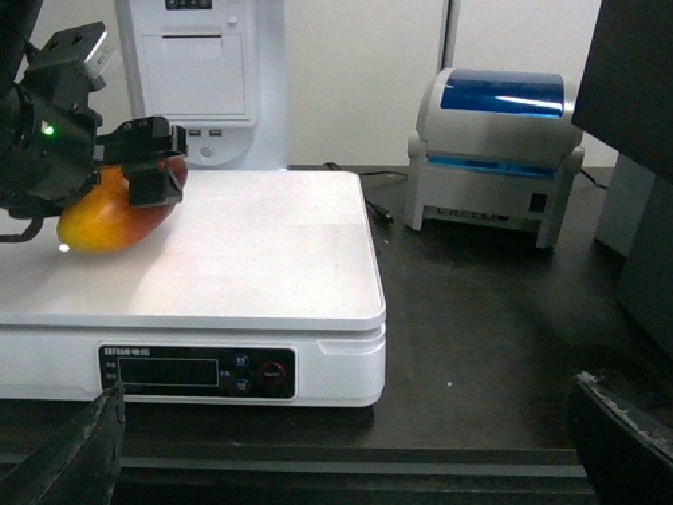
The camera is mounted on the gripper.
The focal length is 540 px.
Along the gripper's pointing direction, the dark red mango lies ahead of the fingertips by 27.0 centimetres.
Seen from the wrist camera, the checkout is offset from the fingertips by 15.9 centimetres to the right.
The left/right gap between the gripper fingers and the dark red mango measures 14.0 centimetres to the left.
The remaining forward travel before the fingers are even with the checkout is 31.9 centimetres.
